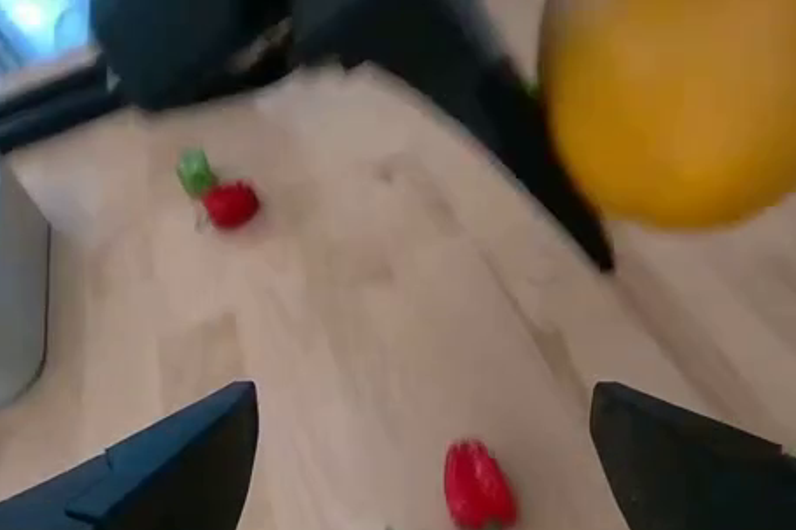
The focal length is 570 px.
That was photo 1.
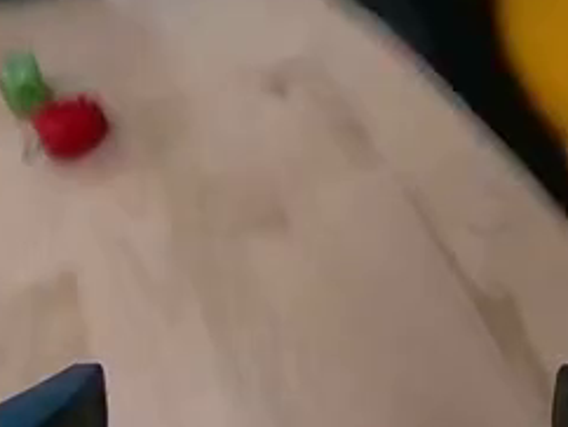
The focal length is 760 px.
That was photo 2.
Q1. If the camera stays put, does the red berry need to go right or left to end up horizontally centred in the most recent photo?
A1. right

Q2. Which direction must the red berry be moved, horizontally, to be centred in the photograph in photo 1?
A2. right

